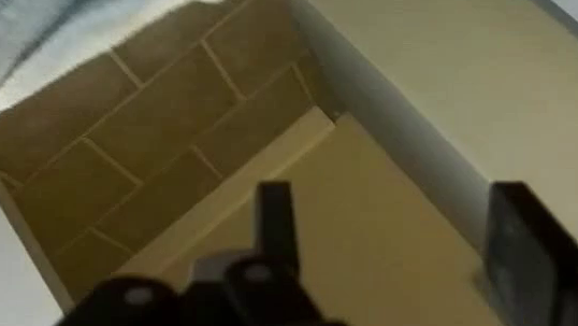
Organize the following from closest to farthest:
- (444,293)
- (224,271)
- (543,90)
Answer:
(224,271) → (543,90) → (444,293)

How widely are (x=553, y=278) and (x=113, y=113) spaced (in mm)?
1375

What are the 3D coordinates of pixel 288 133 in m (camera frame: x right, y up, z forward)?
(-0.002, 0.070, 1.882)

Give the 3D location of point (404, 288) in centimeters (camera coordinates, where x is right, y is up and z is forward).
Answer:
(24.6, -26.9, 171.6)

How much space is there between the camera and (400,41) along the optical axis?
130.7 cm

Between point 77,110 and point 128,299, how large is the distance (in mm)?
1335

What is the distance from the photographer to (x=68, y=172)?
4.919 feet

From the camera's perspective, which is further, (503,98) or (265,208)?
(503,98)

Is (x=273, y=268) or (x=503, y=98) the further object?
(x=503, y=98)

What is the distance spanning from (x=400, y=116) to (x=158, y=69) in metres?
0.45

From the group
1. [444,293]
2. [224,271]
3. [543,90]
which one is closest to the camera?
[224,271]

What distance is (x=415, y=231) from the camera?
1.75m

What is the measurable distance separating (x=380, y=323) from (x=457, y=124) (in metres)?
0.62

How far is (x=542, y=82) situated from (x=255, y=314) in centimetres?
119.5

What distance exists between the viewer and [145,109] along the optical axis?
1504 millimetres

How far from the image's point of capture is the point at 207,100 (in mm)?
1606

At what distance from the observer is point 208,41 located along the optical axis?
147.8cm

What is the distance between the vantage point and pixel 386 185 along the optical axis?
1798mm

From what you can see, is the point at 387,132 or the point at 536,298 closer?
the point at 536,298

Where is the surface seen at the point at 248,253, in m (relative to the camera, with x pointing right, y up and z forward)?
(-0.007, -0.015, 0.134)

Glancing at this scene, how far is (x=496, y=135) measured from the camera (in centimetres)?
122.3

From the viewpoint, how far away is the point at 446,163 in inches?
53.42

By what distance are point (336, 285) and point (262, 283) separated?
5.418 feet
